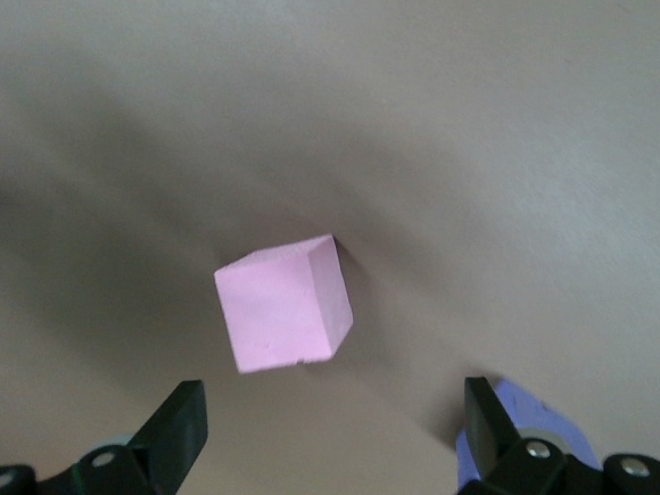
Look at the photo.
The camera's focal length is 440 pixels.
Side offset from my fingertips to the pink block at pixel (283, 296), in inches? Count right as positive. -1.3
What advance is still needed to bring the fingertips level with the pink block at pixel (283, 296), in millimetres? 79
